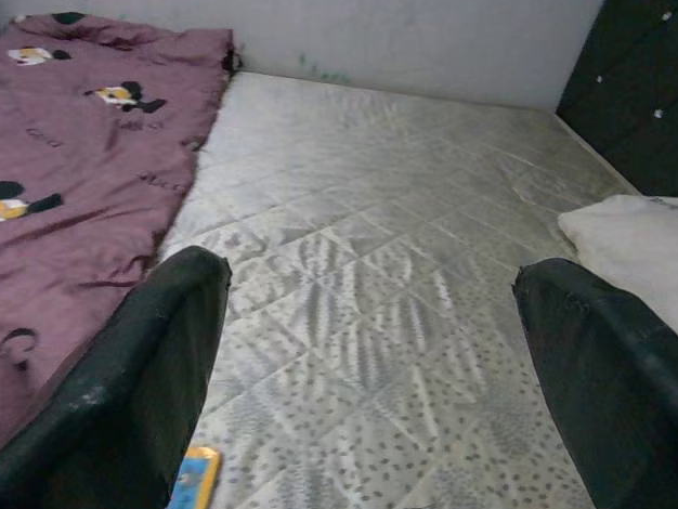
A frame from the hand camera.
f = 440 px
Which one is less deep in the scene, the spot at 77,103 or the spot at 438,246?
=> The spot at 438,246
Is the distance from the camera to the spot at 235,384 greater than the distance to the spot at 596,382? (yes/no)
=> Yes
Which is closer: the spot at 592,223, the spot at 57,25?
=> The spot at 592,223
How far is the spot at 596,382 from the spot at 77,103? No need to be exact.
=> 117 cm
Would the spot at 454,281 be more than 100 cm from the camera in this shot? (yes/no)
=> No
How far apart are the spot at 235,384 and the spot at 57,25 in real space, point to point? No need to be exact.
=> 126 cm
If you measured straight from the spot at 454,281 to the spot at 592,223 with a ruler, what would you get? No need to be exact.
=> 30 cm
